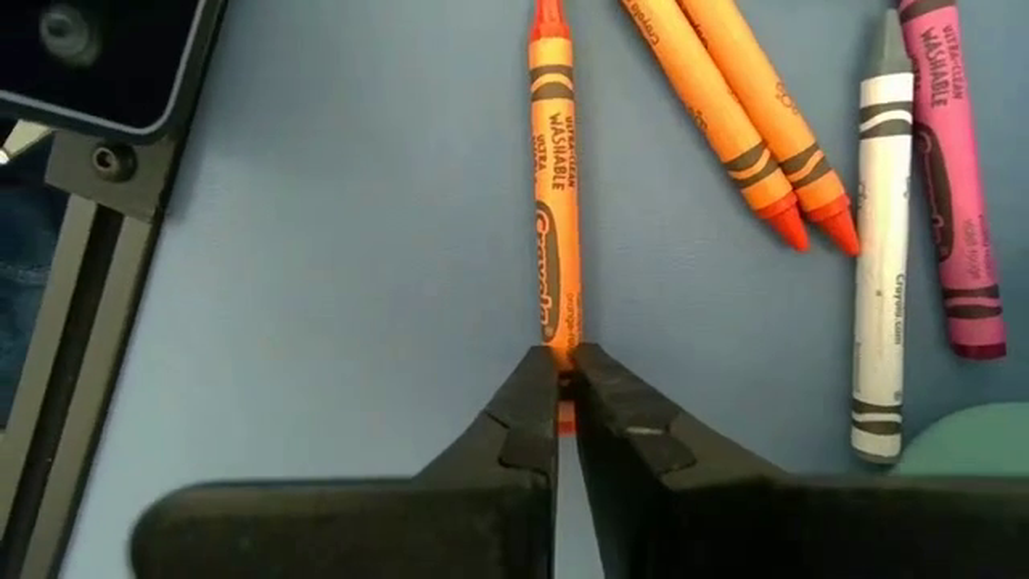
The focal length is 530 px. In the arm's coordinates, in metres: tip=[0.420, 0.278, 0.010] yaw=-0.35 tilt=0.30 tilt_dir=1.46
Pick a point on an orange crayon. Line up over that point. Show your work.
Orange crayon: at (555, 193)
Going straight down, the gripper lands at: (565, 369)
Offset right in the picture ~ -0.002 m
Offset up in the picture ~ 0.038 m
Picture right, in the arm's axes = (cos(yaw), sin(yaw)) = (cos(-0.35), sin(-0.35)) = (0.939, -0.343)
Picture up, in the arm's axes = (-sin(yaw), cos(yaw)) = (0.343, 0.939)
Move = offset right * picture right + offset up * picture up = -0.002 * (0.939, -0.343) + 0.038 * (0.343, 0.939) = (0.011, 0.036) m
New position = tip + move = (0.420, 0.278) + (0.011, 0.036) = (0.431, 0.314) m
Length of the move = sqrt(0.011**2 + 0.036**2) = 0.038 m
Already lined up (within 0.02 m)? 0.038 >= 0.02, so no
